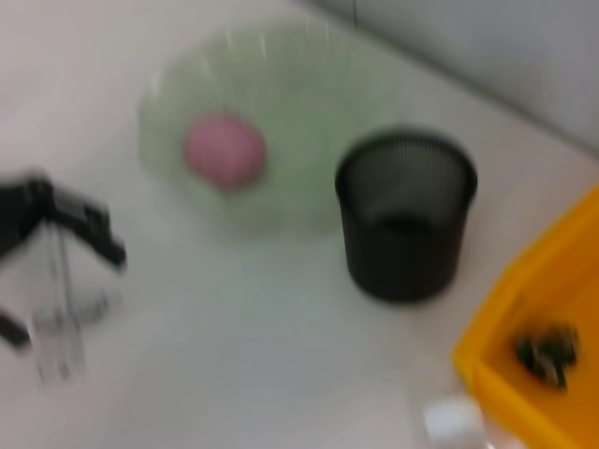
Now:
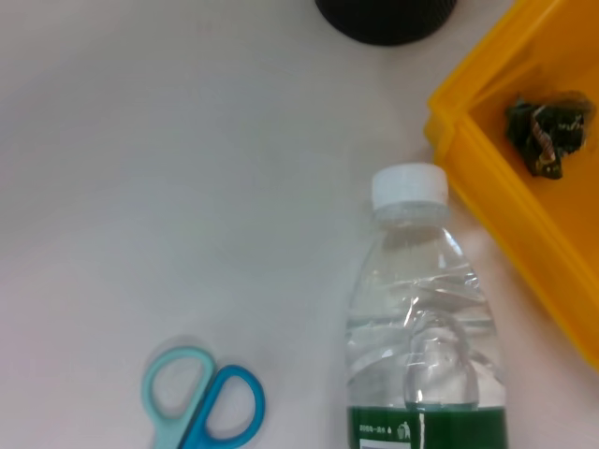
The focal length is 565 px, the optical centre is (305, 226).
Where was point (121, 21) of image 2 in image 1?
[219, 321]
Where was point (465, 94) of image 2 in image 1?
[474, 346]
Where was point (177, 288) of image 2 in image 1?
out of view
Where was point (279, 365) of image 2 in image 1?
out of view
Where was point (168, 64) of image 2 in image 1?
[256, 346]
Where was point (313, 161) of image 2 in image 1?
[375, 404]
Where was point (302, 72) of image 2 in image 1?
[354, 334]
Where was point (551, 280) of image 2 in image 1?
out of view
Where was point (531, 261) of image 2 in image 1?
out of view
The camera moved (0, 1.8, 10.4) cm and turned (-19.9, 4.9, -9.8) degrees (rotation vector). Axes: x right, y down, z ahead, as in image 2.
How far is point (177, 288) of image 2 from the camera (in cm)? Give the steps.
Same point in image 1: out of view, so can't triangulate
Estimated depth ≈ 25.9 cm
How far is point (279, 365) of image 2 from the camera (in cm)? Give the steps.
Same point in image 1: out of view, so can't triangulate
Estimated depth ≈ 25.2 cm
